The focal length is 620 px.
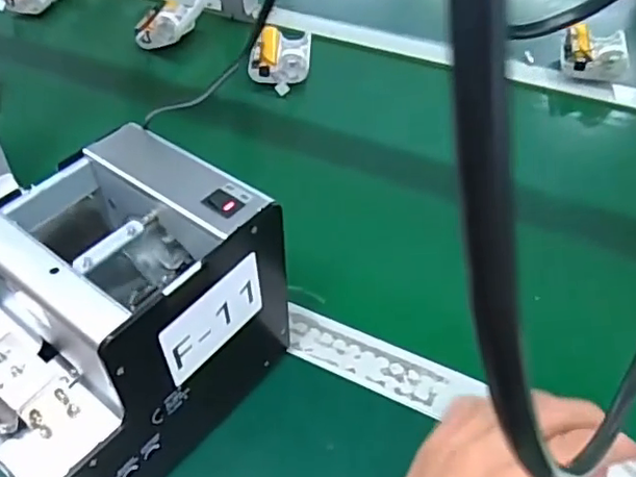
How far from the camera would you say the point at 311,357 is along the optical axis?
1.438ft

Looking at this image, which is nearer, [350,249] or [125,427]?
[125,427]

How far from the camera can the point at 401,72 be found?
2.422ft

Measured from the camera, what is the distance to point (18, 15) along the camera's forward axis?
2.650ft

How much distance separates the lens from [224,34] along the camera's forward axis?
2.601 feet

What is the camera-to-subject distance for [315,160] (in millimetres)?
734

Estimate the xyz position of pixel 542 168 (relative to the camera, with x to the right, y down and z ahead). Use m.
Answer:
(0.268, -0.084, 0.758)

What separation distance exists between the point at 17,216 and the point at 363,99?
46.7 cm

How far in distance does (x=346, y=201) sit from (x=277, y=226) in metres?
0.399

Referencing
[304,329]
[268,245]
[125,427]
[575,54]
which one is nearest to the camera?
[125,427]

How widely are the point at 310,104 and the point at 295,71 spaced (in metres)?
0.043

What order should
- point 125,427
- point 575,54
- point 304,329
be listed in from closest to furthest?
point 125,427 → point 304,329 → point 575,54

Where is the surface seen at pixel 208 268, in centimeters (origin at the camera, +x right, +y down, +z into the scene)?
(-5.6, 1.5, 31.2)

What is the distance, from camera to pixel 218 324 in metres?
0.341

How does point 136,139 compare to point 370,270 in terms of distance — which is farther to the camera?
point 370,270

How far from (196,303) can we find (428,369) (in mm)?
193

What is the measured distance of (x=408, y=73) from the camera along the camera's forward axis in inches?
29.06

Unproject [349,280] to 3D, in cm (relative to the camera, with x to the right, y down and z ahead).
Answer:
(3.7, 5.1, 74.9)

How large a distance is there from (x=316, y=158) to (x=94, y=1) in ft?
1.405

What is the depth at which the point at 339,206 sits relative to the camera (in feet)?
2.440

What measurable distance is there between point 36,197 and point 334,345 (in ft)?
0.737

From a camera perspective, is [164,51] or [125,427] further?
[164,51]

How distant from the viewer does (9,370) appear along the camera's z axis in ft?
1.017
